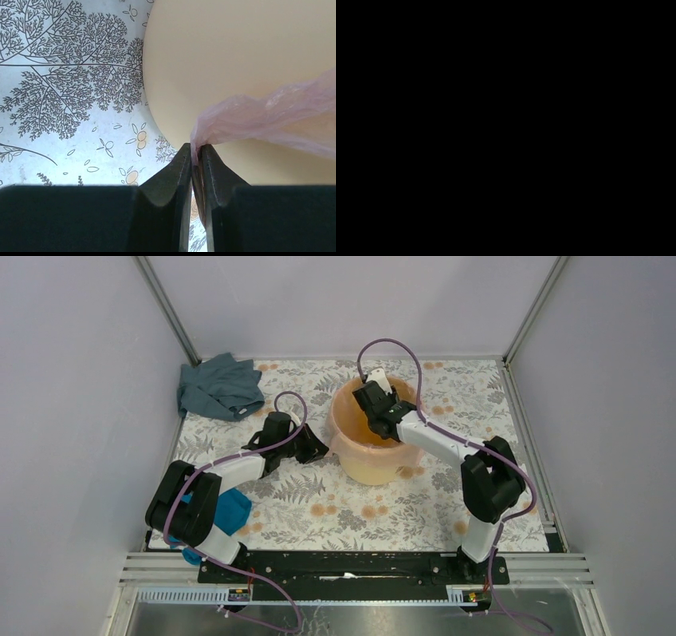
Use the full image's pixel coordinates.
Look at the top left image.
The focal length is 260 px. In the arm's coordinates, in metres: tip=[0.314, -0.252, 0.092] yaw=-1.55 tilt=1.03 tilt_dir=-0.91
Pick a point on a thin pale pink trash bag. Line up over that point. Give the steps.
Thin pale pink trash bag: pixel (331, 104)
Going straight down, the gripper lands at: (114, 116)
Offset right in the picture ≈ 0.026 m
Offset up in the picture ≈ 0.029 m
Picture right, in the arm's axes = (cos(yaw), sin(yaw)) = (cos(-1.55), sin(-1.55)) = (0.021, -1.000)
Picture up, in the arm's axes = (-sin(yaw), cos(yaw)) = (1.000, 0.021)
Move = offset right × picture right + offset up × picture up = 0.026 × (0.021, -1.000) + 0.029 × (1.000, 0.021) = (0.030, -0.025) m
Goal = tip + move = (0.314, -0.252) + (0.030, -0.025) = (0.344, -0.277) m
Distance to move = √(0.030² + (-0.025)²) = 0.039 m
Lined up already (within 0.02 m)? 0.039 ≥ 0.02, so no
